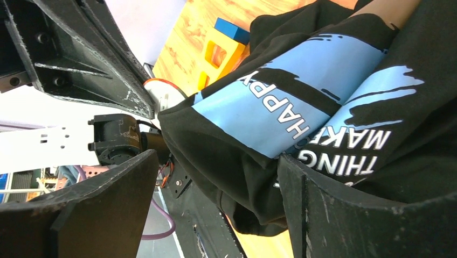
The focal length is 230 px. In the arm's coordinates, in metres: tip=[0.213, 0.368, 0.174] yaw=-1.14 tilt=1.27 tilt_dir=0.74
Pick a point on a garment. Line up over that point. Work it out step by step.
Garment: pixel (301, 102)
Spot straight below the gripper: (216, 155)
Offset right in the picture ≈ 0.054 m
Offset up in the picture ≈ 0.025 m
Picture right, in the arm's axes = (cos(yaw), sin(yaw)) = (cos(-1.14), sin(-1.14)) = (0.418, -0.909)
Picture up, in the arm's axes = (-sin(yaw), cos(yaw)) = (0.909, 0.418)
Move = offset right × picture right + offset up × picture up = 0.054 × (0.418, -0.909) + 0.025 × (0.909, 0.418) = (0.045, -0.039) m
Target = tip + move = (0.213, 0.368) + (0.045, -0.039) = (0.258, 0.329) m
Distance to move = √(0.045² + (-0.039)²) = 0.060 m
Already lined up (within 0.02 m)? 0.060 ≥ 0.02, so no
